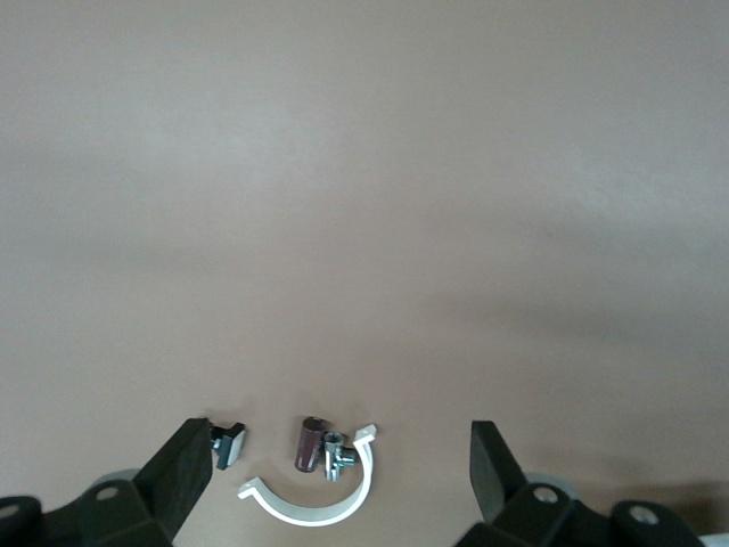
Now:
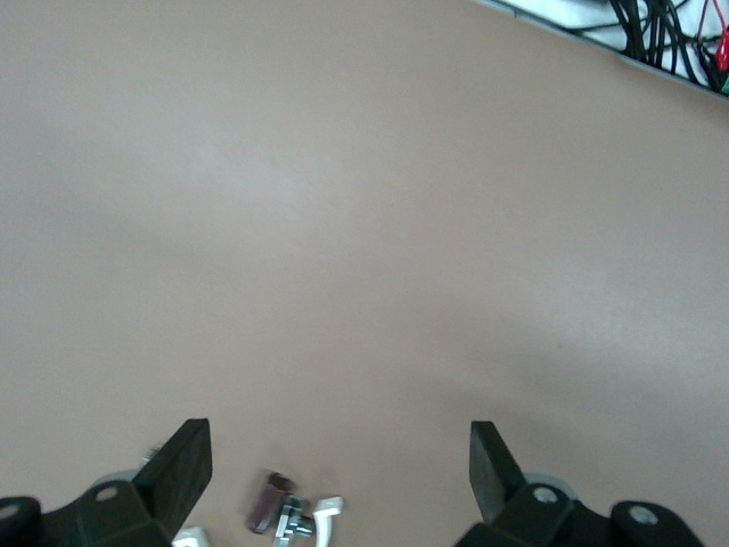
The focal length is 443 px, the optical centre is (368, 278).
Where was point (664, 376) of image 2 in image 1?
[661, 238]
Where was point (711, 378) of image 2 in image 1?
[710, 229]
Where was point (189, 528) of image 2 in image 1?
[249, 480]
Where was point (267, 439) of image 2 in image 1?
[293, 389]
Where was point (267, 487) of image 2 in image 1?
[304, 431]
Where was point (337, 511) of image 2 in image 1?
[373, 437]
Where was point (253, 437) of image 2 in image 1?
[280, 390]
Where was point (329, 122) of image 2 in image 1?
[262, 69]
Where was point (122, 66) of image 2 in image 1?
[43, 69]
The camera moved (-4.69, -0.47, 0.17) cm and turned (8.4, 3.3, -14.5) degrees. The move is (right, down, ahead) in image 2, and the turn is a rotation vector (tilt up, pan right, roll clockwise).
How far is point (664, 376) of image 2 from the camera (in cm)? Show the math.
In image 1: (661, 238)
Lens distortion: small
Corrected for the turn = (661, 238) rotated by (-8.4, -3.3, 14.5) degrees = (621, 372)
Shift in x = 621 - 664 = -43 px
Pixels from centre = 621 - 368 = 253 px
Depth = (focal length · move right - pixels from centre · move ahead) / shift = (443 · (-4.69) - 253 · 0.17) / (-43) = (-2077.67 - 43.01) / (-43) = -2120.68 / (-43) = 49.3 cm
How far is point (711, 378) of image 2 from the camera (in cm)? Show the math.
In image 1: (710, 229)
Lens distortion: small
Corrected for the turn = (710, 229) rotated by (-8.4, -3.3, 14.5) degrees = (667, 375)
Shift in x = 667 - 711 = -44 px
Pixels from centre = 667 - 368 = 299 px
Depth = (focal length · move right - pixels from centre · move ahead) / shift = (443 · (-4.69) - 299 · 0.17) / (-44) = (-2077.67 - 50.83) / (-44) = -2128.5 / (-44) = 48.4 cm
